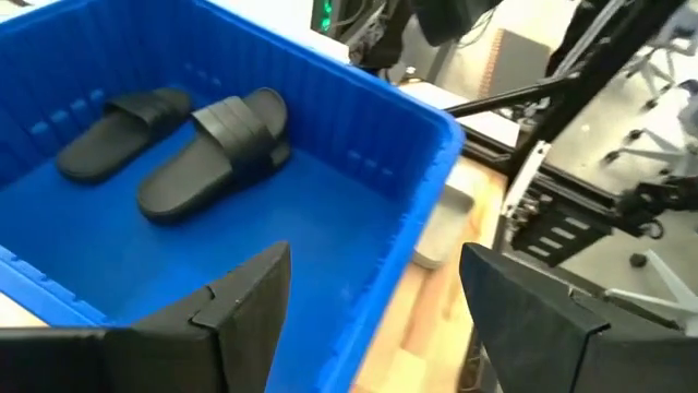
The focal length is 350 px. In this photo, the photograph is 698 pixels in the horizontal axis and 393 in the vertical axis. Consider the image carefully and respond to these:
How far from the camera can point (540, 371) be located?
71mm

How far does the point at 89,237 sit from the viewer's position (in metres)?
0.491

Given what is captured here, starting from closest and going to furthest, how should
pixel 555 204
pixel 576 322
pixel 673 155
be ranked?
pixel 576 322 → pixel 555 204 → pixel 673 155

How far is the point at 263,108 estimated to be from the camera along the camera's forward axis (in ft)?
1.755

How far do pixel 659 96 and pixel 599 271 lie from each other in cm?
192.2

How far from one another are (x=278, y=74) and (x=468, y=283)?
52.5 cm

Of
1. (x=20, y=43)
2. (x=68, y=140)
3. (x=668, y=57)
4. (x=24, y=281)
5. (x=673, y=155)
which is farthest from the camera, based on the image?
(x=668, y=57)

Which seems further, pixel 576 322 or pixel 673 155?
pixel 673 155

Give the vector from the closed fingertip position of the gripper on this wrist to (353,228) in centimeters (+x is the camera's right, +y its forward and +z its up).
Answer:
(-0.6, 47.6, -2.9)

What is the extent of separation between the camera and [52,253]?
1.545ft

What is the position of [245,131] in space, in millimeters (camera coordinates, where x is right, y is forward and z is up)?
(-149, 500, 96)

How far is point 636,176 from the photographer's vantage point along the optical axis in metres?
2.161

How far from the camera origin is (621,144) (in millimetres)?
2318

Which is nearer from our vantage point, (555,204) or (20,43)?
(20,43)

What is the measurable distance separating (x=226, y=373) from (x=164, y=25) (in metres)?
0.680

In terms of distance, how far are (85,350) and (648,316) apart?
204.6cm

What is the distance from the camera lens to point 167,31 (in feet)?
1.952

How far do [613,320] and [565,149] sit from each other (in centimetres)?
252.5

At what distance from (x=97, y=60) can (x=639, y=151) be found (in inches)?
110.58

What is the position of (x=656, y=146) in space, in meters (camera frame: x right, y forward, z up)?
(2.024, 2.321, 0.349)

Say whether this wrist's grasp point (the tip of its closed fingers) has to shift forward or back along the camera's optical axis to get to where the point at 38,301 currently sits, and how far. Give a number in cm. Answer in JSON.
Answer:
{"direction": "forward", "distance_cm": 21.7}

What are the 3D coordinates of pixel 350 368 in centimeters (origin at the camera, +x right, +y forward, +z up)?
(-0.1, 28.3, -13.6)

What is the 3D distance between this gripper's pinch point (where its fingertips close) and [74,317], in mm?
358

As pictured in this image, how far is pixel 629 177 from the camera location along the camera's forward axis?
214.6 cm

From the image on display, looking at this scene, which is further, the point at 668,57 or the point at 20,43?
the point at 668,57

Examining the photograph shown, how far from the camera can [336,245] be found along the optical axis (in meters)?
0.563

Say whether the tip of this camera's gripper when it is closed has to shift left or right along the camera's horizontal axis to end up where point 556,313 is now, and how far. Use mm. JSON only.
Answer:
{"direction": "right", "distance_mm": 28}
